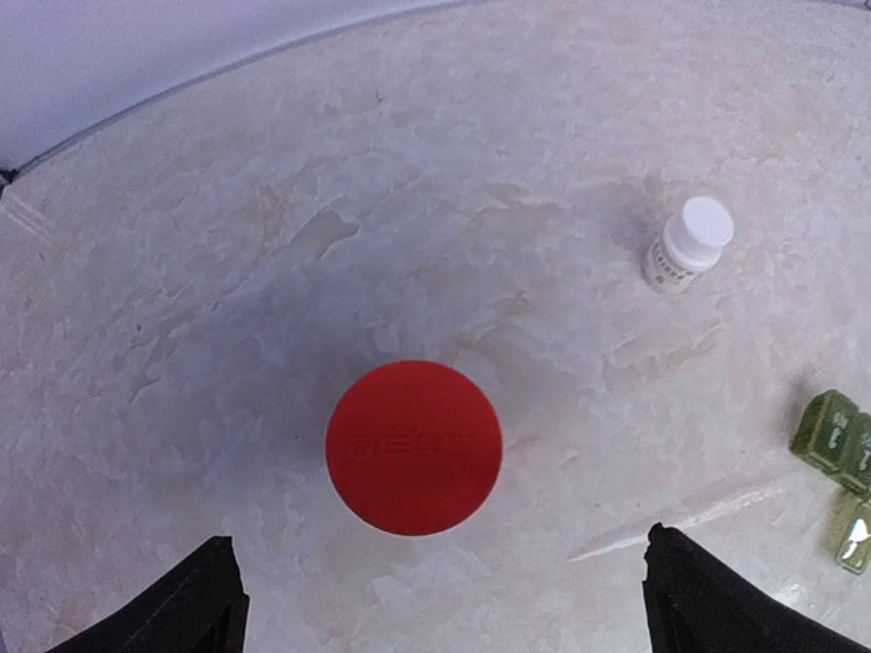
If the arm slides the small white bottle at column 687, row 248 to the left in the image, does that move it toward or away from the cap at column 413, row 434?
Toward
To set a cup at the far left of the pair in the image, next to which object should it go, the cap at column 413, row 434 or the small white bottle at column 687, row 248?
The cap
